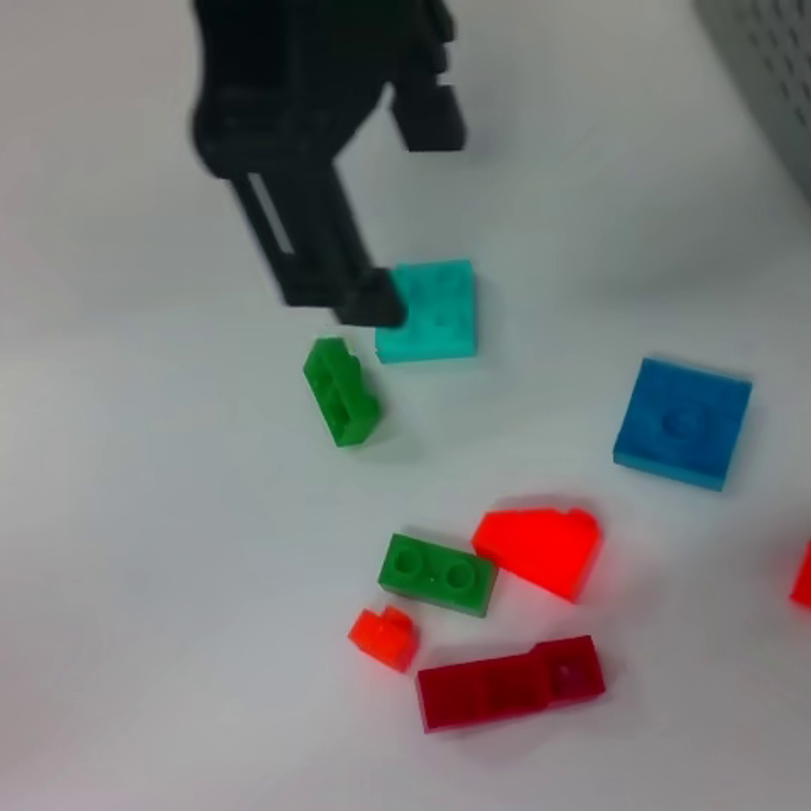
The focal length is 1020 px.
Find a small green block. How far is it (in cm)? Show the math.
Position in the image: (429, 573)
Edges: (386, 561), (490, 589)
Apparent size = √((490 − 386)² + (589 − 561)²) = 108 px
Real size ≈ 3.1 cm
Depth = focal length × real size / apparent size = 1020 × 3.1 / 108 = 29.3 cm
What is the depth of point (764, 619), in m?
0.281
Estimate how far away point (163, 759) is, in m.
0.298
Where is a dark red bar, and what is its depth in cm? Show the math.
Position in the image: (470, 693)
Edges: (421, 704), (599, 664)
Apparent size = √((599 − 421)² + (704 − 664)²) = 182 px
Real size ≈ 4.9 cm
Depth = focal length × real size / apparent size = 1020 × 4.9 / 182 = 27.5 cm
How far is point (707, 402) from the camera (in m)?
0.297
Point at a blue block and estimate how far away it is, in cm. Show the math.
Position in the image: (685, 414)
Edges: (628, 408), (737, 437)
Apparent size = √((737 − 628)² + (437 − 408)²) = 113 px
Real size ≈ 3.1 cm
Depth = focal length × real size / apparent size = 1020 × 3.1 / 113 = 28.0 cm
